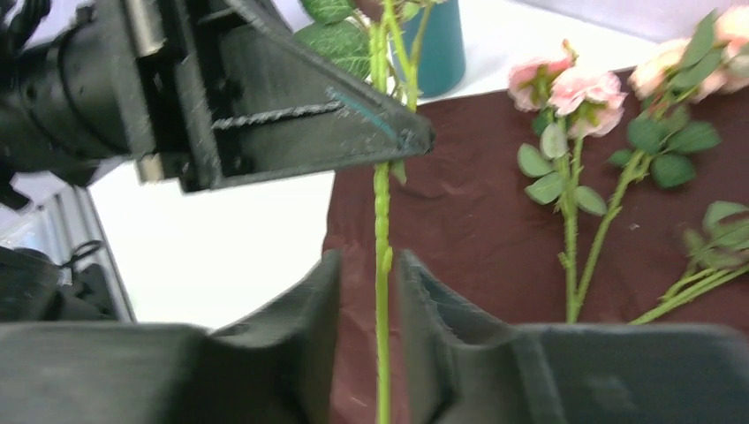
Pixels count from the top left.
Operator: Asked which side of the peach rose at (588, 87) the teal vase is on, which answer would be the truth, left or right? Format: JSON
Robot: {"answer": "left"}
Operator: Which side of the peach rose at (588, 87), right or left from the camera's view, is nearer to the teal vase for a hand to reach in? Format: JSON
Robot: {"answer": "left"}
